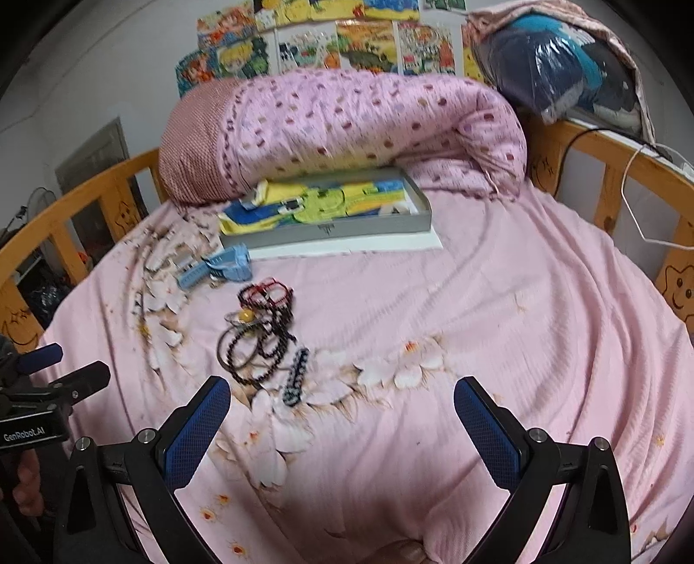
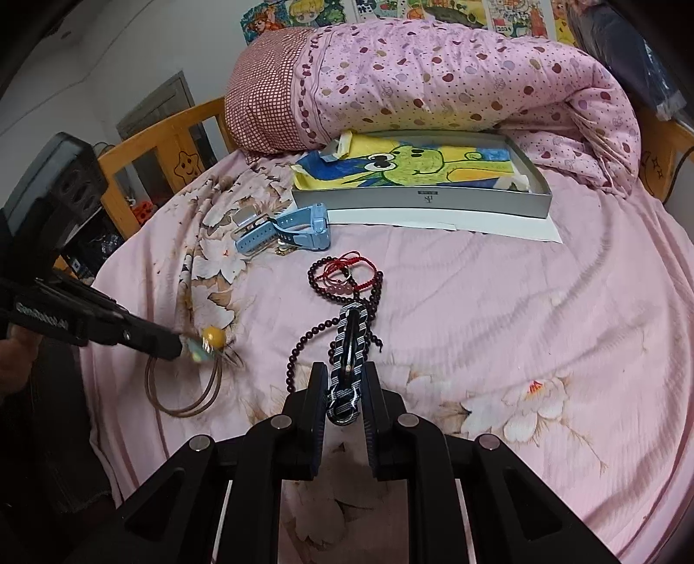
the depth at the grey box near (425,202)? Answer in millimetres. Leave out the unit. 295
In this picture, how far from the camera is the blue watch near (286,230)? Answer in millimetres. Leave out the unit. 279
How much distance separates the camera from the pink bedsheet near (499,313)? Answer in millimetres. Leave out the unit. 187
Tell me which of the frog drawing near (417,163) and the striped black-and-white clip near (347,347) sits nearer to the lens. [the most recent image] striped black-and-white clip
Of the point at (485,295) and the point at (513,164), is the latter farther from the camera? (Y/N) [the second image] Y
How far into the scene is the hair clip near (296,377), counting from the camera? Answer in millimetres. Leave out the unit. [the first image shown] 223
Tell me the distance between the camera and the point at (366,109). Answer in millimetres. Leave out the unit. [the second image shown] 386
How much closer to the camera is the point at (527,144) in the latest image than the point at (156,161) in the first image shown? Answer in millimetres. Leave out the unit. 278
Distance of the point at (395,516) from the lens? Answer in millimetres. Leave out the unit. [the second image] 111
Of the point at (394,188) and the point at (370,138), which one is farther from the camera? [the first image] point at (394,188)
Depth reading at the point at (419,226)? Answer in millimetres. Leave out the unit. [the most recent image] 283
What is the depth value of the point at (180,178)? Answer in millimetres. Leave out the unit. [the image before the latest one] 543
